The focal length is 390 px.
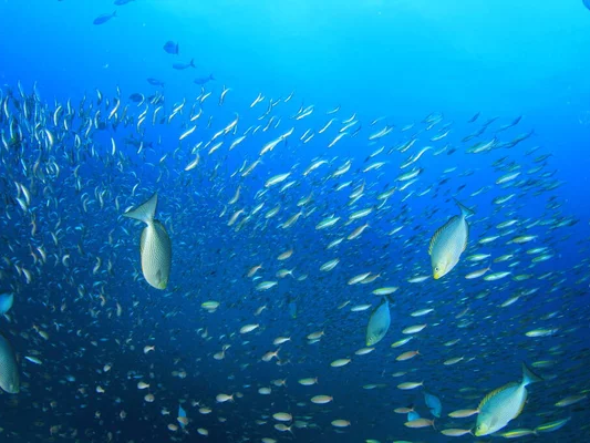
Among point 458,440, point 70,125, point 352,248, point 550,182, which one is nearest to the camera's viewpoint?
point 70,125

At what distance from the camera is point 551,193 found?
63.8ft

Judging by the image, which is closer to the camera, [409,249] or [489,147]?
[489,147]

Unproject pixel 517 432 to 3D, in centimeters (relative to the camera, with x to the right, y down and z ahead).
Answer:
(383, 363, 658)

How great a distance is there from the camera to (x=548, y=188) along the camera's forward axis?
398 inches

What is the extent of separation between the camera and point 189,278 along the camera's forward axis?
16.1 meters

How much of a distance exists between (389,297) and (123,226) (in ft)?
30.0

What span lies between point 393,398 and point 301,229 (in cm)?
1105

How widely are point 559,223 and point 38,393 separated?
19.0 metres

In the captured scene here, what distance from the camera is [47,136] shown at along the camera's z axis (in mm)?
8026

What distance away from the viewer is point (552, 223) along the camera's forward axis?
1025cm

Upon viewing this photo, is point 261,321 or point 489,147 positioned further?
point 261,321

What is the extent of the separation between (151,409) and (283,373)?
613 centimetres

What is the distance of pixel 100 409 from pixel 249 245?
30.5 ft

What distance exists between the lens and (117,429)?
1618 cm

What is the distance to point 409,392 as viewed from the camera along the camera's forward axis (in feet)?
62.4

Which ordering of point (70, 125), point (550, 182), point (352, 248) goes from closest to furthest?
point (70, 125) < point (550, 182) < point (352, 248)

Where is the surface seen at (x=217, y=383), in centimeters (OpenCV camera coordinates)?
(-353, 742, 1773)

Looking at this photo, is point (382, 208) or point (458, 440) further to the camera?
point (458, 440)

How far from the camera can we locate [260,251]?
1543 centimetres

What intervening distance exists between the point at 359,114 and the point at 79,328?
15976 millimetres

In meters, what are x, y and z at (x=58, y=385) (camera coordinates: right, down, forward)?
(-9.28, 6.45, 15.30)

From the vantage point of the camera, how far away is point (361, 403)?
18.4 m
